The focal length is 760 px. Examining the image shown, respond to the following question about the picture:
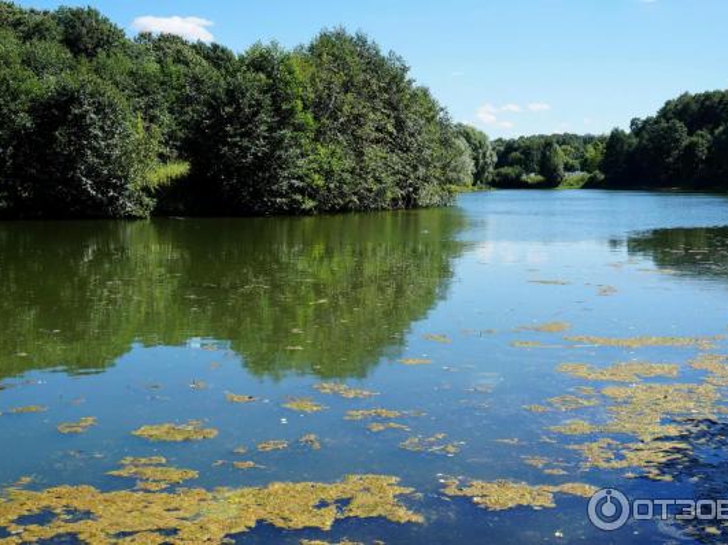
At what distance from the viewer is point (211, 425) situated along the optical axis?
8.27m

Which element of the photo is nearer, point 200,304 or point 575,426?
point 575,426

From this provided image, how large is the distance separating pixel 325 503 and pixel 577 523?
2.02 metres

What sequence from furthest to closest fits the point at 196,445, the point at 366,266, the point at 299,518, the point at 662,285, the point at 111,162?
the point at 111,162, the point at 366,266, the point at 662,285, the point at 196,445, the point at 299,518

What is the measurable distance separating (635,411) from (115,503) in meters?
5.60

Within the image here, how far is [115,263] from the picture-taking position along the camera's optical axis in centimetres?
2236

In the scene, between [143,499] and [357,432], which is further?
[357,432]

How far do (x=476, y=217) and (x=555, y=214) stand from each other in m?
6.89

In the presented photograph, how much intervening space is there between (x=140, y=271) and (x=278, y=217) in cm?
2486

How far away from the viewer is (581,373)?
33.6 feet

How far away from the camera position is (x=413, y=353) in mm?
11471

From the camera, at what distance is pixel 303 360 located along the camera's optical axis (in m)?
11.1

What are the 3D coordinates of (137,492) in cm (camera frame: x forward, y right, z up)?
(651, -192, -187)

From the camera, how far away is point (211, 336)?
12787 mm

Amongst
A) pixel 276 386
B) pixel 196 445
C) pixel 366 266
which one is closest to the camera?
pixel 196 445

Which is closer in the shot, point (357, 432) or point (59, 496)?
point (59, 496)

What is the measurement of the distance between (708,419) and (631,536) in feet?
10.2

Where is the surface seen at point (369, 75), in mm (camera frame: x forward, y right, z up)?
(55880, 405, 14431)

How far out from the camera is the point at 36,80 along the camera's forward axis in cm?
4286

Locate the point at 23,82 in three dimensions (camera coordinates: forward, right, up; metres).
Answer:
(42.53, -18.78, 10.49)

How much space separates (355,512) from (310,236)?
26465 millimetres

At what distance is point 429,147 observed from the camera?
61.9m

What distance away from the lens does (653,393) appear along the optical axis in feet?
30.2
